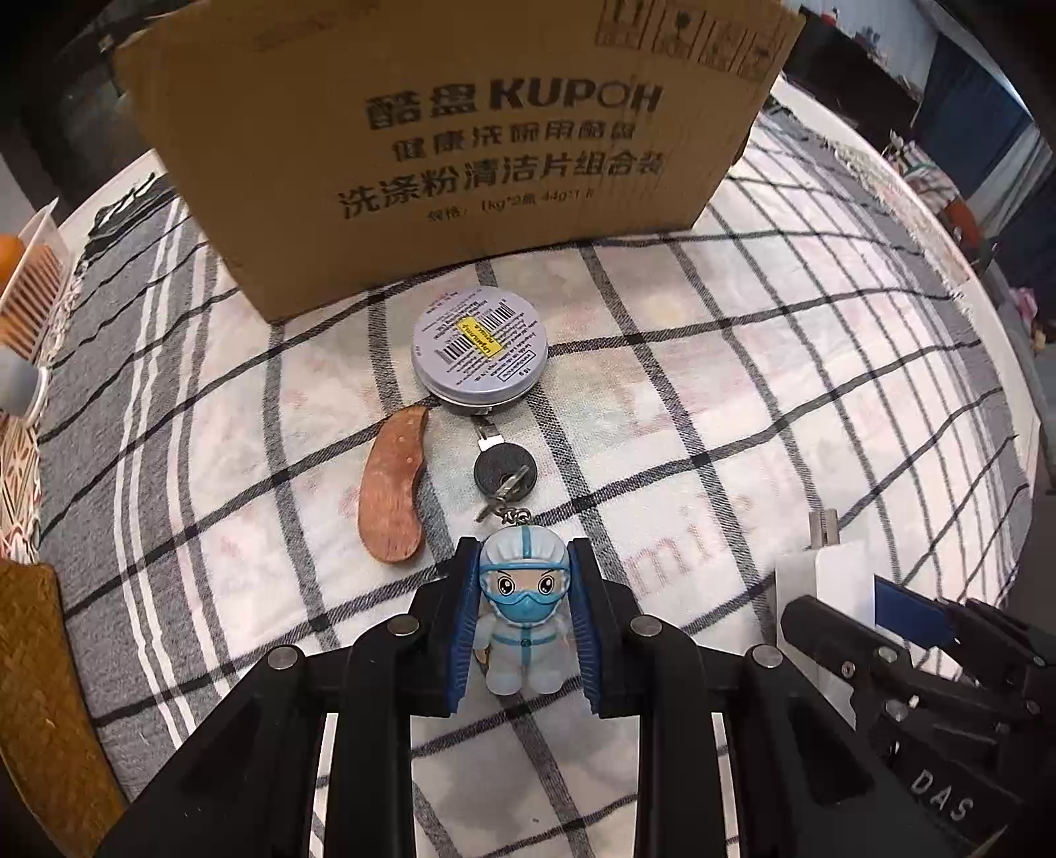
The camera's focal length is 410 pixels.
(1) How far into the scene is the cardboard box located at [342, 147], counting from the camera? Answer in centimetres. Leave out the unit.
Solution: 9.0
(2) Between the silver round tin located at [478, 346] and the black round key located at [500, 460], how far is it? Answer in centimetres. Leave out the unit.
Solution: 4.1
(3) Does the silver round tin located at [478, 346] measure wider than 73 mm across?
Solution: No
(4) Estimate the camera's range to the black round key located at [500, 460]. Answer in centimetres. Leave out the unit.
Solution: 14.2
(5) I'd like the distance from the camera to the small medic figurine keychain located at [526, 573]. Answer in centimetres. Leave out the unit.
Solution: 10.5
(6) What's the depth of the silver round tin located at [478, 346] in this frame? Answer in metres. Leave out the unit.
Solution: 0.138
